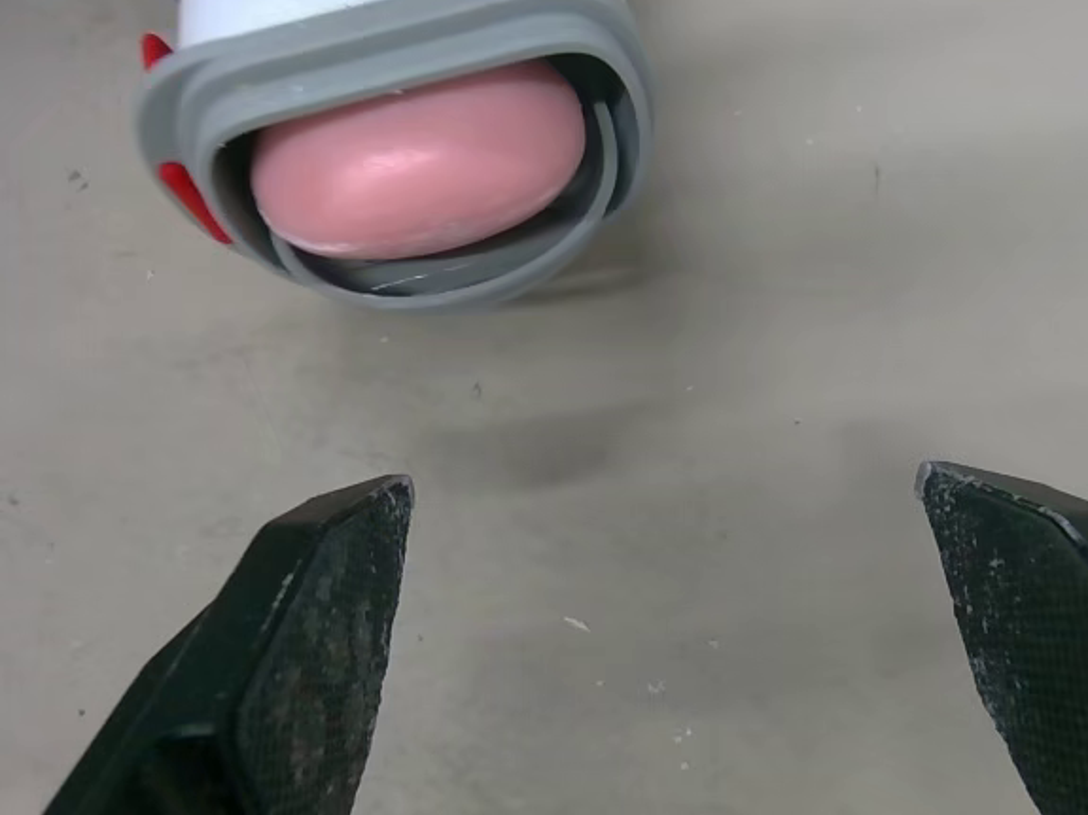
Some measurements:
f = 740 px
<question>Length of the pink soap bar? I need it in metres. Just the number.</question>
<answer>0.044</answer>
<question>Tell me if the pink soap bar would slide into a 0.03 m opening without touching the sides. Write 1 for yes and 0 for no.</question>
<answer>1</answer>
